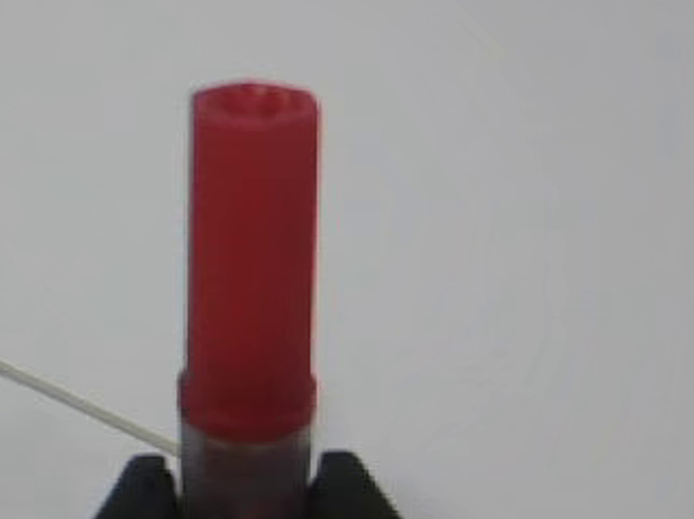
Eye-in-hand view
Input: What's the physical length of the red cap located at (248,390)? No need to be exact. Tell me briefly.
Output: Looks like 36 millimeters.
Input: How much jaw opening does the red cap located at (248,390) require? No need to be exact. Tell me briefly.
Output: Just about 12 millimeters.
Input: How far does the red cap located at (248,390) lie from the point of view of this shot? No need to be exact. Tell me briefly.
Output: Approximately 104 millimeters.
